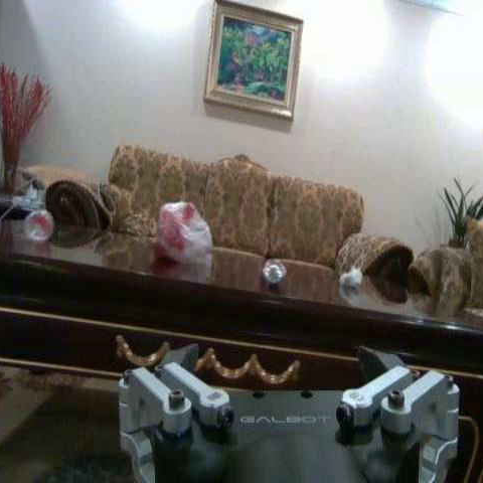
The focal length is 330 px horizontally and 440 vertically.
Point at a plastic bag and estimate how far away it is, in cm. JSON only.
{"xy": [184, 238], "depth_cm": 98.8}
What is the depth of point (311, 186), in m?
2.694
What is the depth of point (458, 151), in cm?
307.9
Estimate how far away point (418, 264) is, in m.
1.877
